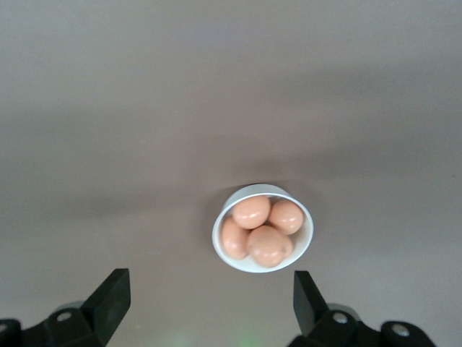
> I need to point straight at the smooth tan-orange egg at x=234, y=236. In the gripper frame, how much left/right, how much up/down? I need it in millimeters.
It's 15 millimeters right and 33 millimeters down in the gripper's frame.
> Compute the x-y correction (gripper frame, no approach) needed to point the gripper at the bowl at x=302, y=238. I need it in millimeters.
To center the bowl at x=302, y=238 on the tool axis, the gripper moves 98 millimeters right and 40 millimeters down.
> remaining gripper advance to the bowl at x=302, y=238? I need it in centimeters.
Approximately 17.7 centimeters.
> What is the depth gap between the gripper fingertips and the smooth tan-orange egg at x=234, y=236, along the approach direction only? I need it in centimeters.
Approx. 16.6 centimeters.
